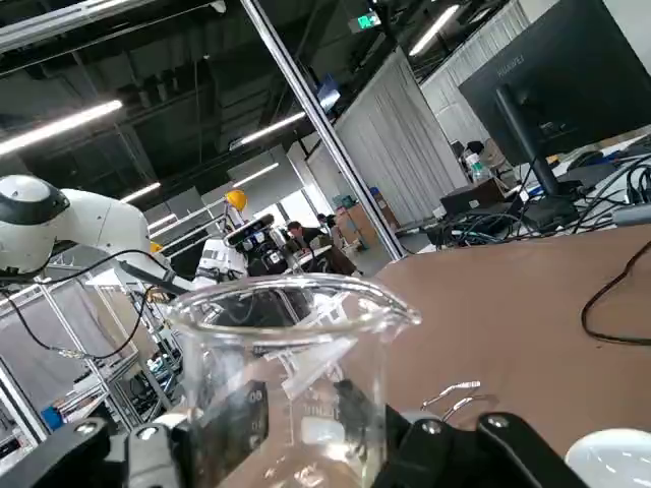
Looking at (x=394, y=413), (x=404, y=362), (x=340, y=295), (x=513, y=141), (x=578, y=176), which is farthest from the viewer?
(x=513, y=141)

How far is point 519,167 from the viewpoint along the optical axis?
1.162 metres

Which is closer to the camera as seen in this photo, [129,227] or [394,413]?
[394,413]

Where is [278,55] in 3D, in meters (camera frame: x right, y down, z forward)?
(-0.161, -0.628, 1.293)

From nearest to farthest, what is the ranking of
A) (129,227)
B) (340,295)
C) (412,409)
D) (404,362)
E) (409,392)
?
1. (340,295)
2. (412,409)
3. (409,392)
4. (404,362)
5. (129,227)

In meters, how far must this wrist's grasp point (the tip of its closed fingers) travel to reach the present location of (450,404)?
0.345

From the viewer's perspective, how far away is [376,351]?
0.116 meters

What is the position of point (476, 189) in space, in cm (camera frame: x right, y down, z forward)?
(44.7, -16.8, 117.5)

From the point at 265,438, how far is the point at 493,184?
3.911 ft

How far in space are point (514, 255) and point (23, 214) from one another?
828 millimetres

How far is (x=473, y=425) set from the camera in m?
0.388

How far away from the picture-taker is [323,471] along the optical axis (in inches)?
4.20

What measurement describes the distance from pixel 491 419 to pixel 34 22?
1.526 m

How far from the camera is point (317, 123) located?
1.321 metres

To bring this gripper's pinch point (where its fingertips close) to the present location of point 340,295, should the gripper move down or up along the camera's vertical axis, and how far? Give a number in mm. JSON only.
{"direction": "up", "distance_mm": 36}

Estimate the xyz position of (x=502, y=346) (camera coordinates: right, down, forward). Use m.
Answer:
(0.222, 0.127, 0.494)

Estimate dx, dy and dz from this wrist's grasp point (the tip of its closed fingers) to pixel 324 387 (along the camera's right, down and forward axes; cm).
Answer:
(0.8, -1.4, -4.5)

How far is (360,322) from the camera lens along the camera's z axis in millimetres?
110

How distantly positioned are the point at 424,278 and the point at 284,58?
85.6cm

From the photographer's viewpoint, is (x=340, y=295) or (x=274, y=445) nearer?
(x=274, y=445)

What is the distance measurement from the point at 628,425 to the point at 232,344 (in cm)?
33.9

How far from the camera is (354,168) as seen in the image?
132.4 cm

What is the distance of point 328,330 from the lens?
10.8 centimetres

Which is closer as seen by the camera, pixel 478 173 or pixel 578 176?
pixel 578 176

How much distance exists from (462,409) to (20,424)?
1173 millimetres

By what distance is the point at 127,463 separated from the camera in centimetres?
9.1

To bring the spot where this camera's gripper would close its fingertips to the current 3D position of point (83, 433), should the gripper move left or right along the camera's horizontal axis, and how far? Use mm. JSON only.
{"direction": "left", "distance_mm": 51}
